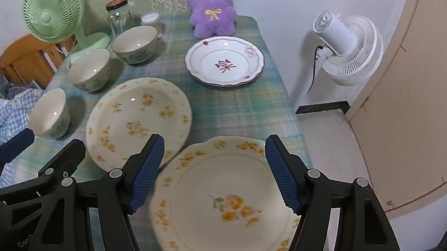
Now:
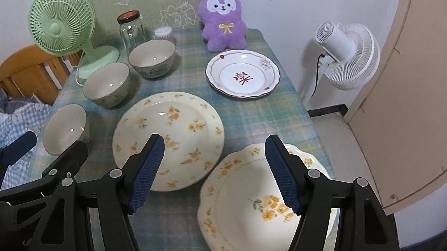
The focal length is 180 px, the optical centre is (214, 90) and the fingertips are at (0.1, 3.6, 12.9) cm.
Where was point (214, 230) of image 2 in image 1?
[166, 223]
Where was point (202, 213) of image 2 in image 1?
[155, 204]
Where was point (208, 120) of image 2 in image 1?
[178, 107]
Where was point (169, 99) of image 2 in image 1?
[144, 84]
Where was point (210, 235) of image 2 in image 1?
[160, 228]
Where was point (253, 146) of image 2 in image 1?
[219, 139]
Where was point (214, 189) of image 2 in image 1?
[172, 180]
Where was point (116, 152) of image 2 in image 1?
[88, 135]
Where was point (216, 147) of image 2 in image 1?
[179, 136]
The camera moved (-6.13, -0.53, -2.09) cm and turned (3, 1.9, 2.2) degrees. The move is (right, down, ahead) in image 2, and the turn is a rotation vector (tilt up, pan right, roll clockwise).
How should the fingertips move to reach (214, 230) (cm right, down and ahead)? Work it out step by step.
Match in image 1: (166, 223)
Lens distortion: too large to triangulate
Estimated depth ≈ 18.1 cm
Right of the camera ≈ 0.0 cm
Down from the camera ≈ 18.1 cm
From the fingertips = (right, down, depth) - fingertips = (0.0, 18.1, 18.1) - (0.1, 3.6, 12.9) = (-0.1, 14.5, 5.2) cm
If I closed now, would that point be between the fingertips? no
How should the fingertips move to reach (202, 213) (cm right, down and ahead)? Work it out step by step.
Match in image 1: (155, 204)
Lens distortion: too large to triangulate
Estimated depth ≈ 19.8 cm
Right of the camera ≈ -1.5 cm
Down from the camera ≈ 16.3 cm
From the fingertips = (right, down, depth) - fingertips = (-1.5, 16.3, 19.8) - (0.1, 3.6, 12.9) = (-1.6, 12.7, 6.9) cm
If I closed now, would that point be between the fingertips? no
